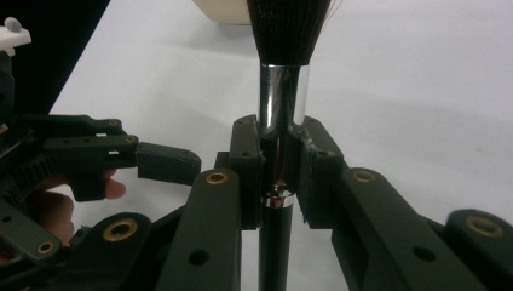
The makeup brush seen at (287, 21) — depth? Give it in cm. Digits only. 7.1
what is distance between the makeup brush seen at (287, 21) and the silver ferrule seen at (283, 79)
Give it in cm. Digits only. 1.8
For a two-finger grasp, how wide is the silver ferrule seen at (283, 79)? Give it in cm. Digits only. 1.5
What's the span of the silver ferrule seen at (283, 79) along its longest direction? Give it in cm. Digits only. 2.2
